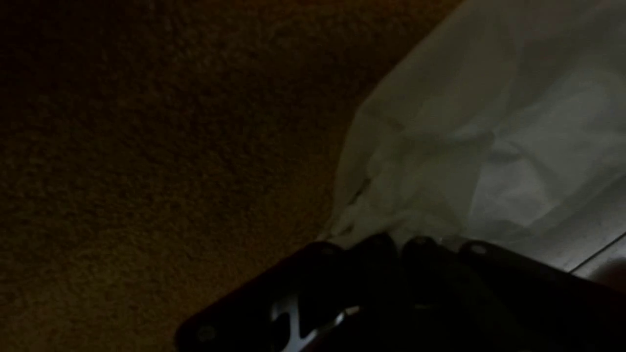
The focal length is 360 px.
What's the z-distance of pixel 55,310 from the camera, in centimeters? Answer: Approximately 14.8 cm.
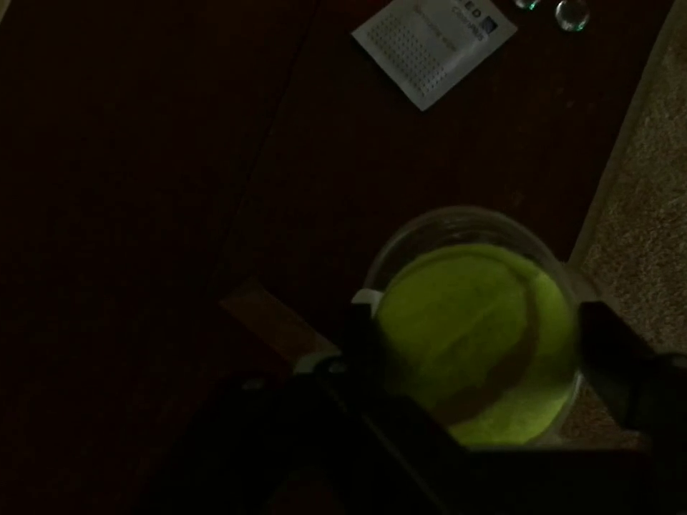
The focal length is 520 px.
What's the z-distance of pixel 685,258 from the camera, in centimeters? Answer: Approximately 29.3 cm.
